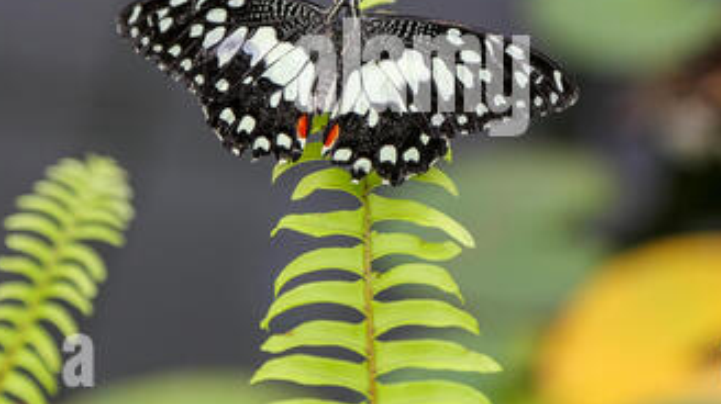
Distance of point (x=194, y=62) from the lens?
That's 31.5 cm.

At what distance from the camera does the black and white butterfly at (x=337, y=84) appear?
The black and white butterfly at (x=337, y=84) sits about 30.5 cm away.

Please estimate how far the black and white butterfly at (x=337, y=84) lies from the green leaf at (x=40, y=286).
Somewhere around 6.5 cm.

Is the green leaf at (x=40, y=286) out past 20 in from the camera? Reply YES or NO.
NO

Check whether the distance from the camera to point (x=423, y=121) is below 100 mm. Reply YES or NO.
NO

